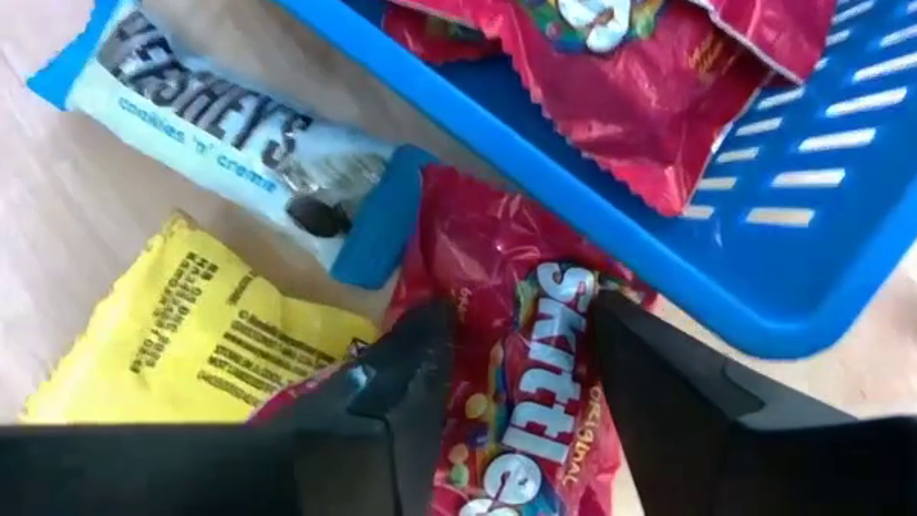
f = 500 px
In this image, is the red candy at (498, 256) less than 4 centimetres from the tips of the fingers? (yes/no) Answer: Yes.
